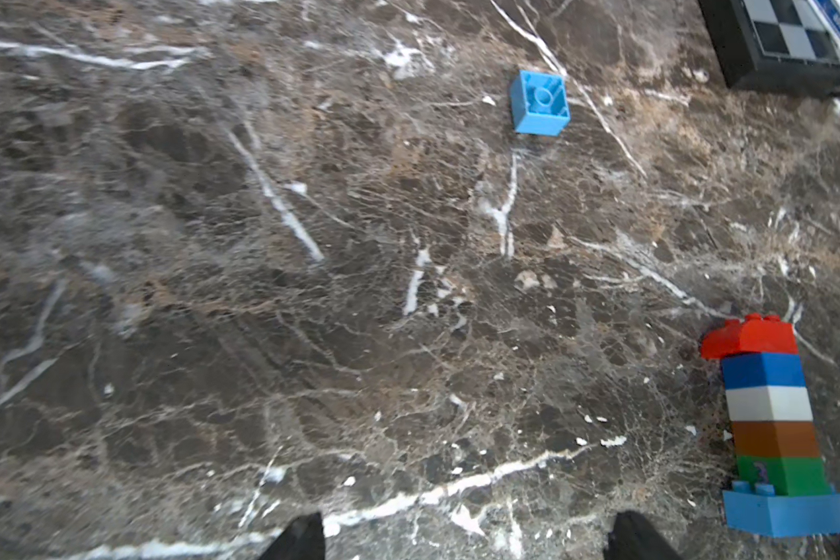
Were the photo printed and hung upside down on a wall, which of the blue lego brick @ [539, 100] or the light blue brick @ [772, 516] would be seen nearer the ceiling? The light blue brick.
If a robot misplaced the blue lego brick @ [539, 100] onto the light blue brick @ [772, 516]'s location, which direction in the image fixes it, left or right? Left.
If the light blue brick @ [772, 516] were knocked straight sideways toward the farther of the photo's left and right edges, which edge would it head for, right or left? Left.
